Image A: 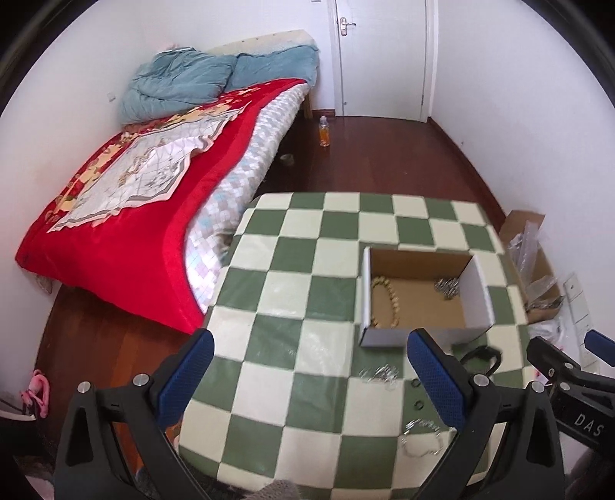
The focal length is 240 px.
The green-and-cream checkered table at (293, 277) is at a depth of 391 millimetres.
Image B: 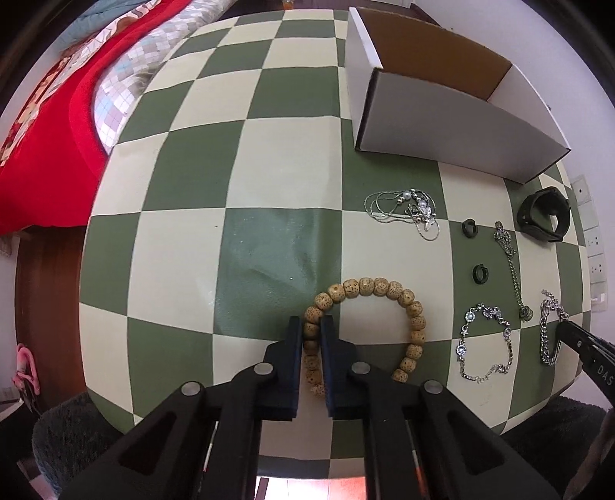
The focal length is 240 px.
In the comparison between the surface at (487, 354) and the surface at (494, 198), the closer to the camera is the surface at (487, 354).
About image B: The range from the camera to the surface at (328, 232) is 141 millimetres.
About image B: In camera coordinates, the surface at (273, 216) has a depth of 143 millimetres.
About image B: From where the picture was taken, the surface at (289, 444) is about 115 millimetres away.
